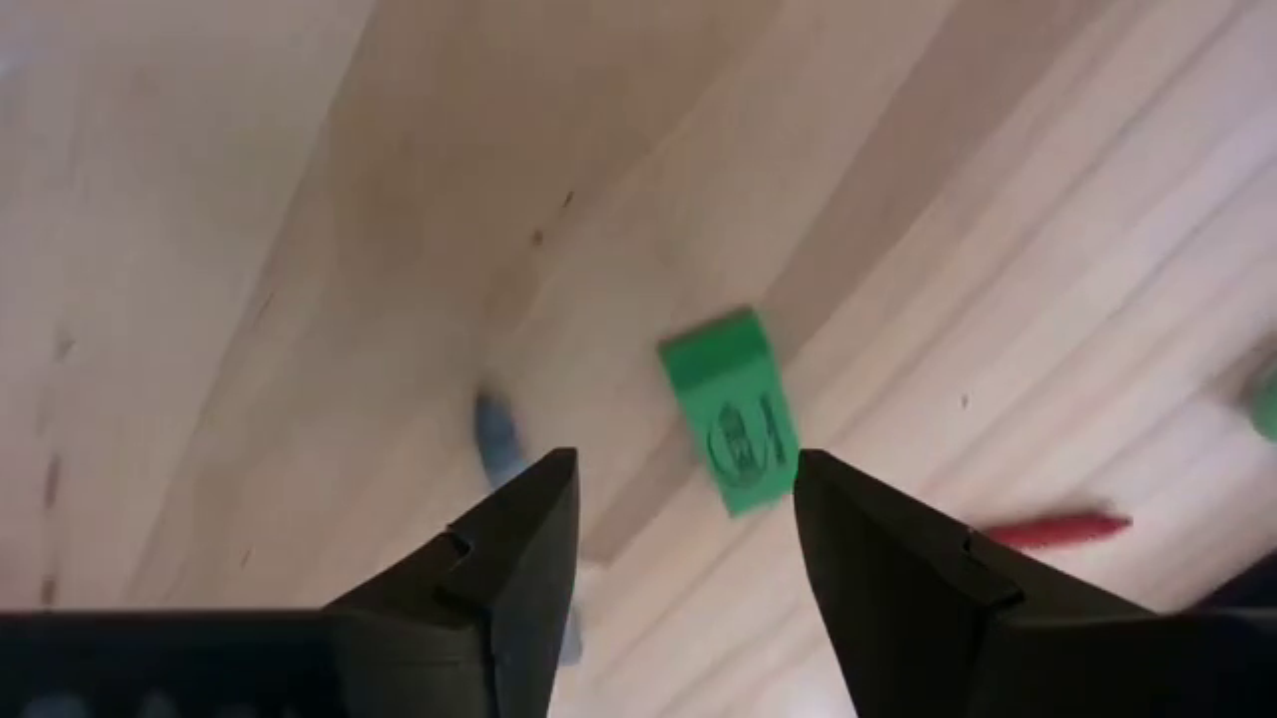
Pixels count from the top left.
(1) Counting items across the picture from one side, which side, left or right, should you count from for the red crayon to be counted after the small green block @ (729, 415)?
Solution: left
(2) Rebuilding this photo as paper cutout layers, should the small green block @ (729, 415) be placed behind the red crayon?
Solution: no
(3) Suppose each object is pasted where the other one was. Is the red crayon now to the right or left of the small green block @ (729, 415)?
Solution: left
